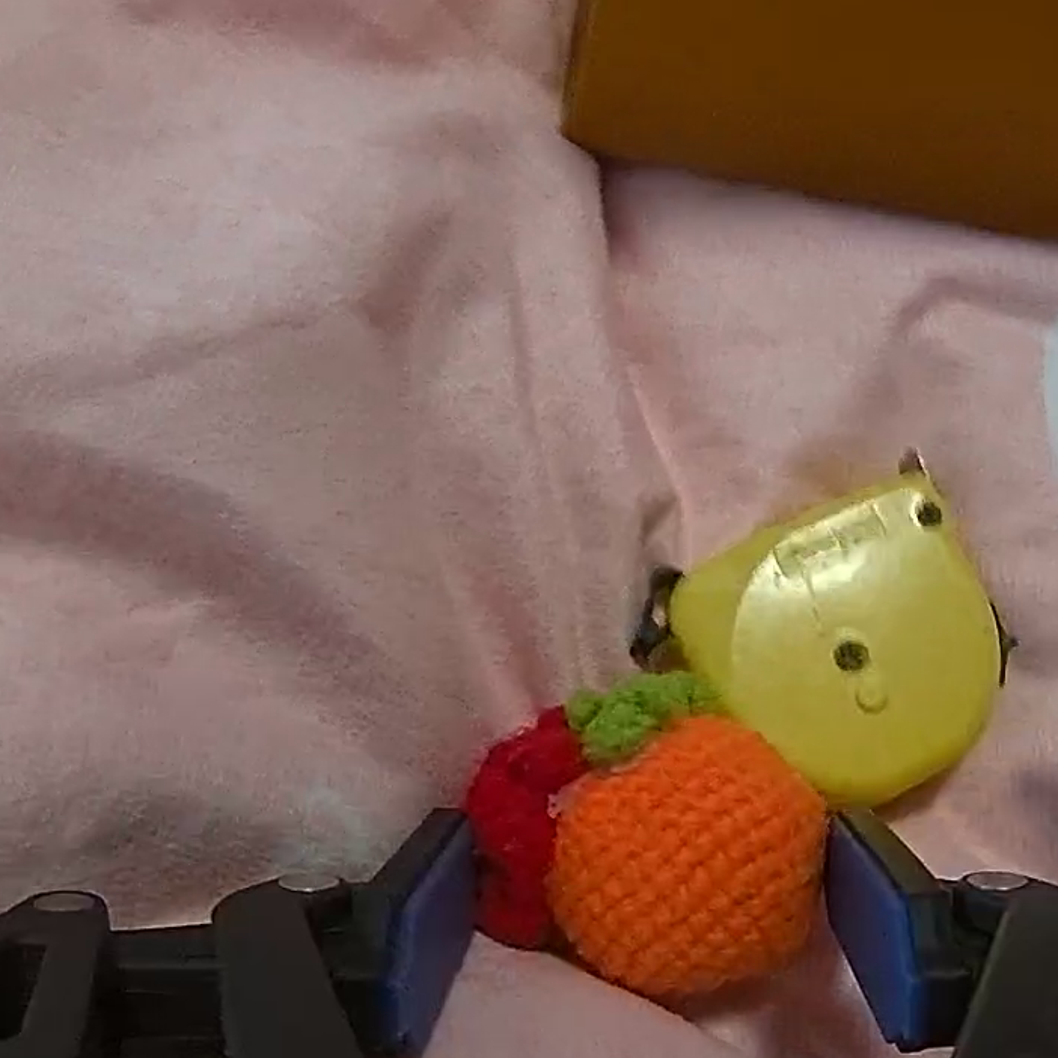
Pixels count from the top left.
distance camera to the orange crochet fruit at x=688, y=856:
13.7 centimetres
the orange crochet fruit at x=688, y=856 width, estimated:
3.8 centimetres
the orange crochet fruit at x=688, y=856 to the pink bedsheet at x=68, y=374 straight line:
9.5 centimetres
